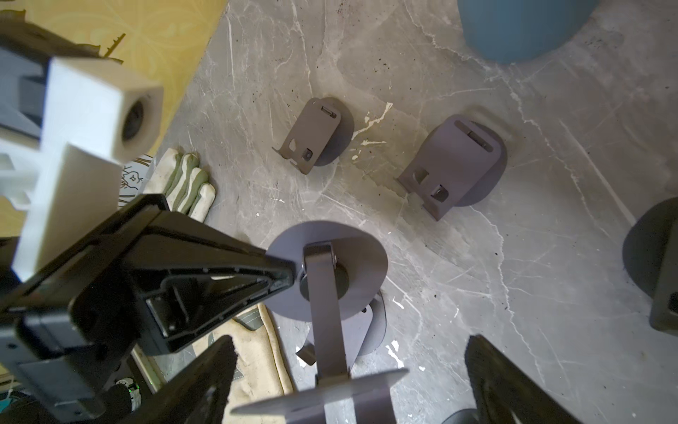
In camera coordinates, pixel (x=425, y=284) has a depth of 0.242 m.
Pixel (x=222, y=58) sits 0.404 m from the camera.
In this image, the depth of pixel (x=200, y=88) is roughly 0.417 m.
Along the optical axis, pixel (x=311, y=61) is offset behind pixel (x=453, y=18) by 0.065 m.
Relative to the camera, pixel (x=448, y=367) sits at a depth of 0.225 m.
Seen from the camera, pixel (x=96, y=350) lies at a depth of 0.102 m.
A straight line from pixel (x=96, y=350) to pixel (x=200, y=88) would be 0.435 m long.
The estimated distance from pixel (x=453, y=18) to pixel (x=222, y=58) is 0.360 m.
